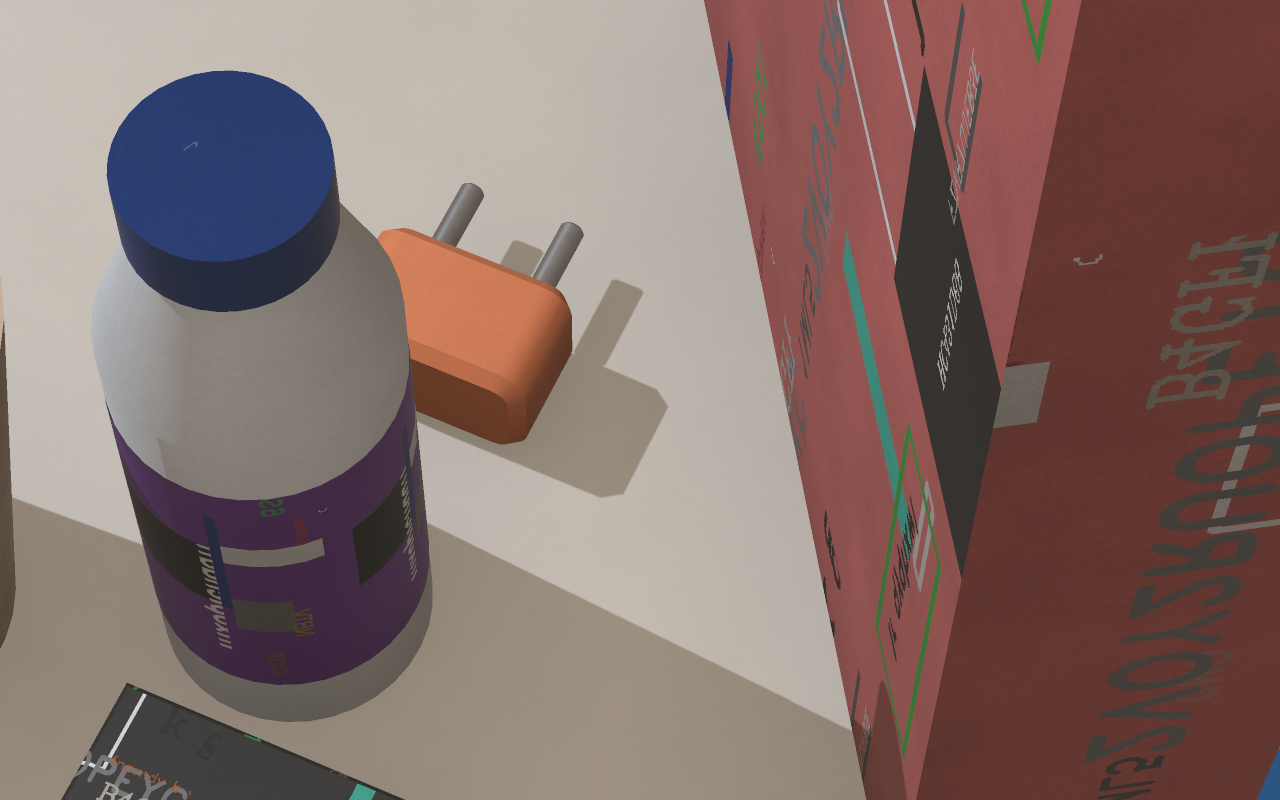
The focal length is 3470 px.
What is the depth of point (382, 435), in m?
0.500
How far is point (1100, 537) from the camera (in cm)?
43.4
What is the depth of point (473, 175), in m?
0.615
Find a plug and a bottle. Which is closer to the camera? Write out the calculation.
Plug: pixel (481, 325), depth ≈ 57.4 cm
Bottle: pixel (262, 402), depth ≈ 47.7 cm
Comparison: 47.7 < 57.4
Closer: bottle
